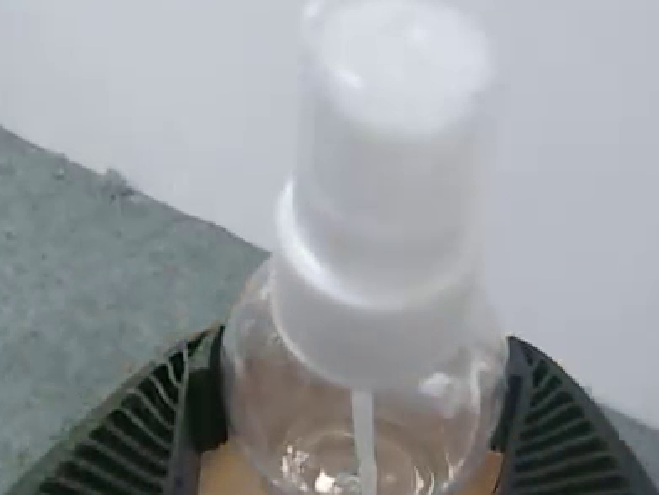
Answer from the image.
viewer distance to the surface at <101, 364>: 0.469 meters
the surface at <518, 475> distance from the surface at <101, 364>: 0.411 meters
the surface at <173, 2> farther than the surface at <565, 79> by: 0.118 meters
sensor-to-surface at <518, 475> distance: 0.094 meters
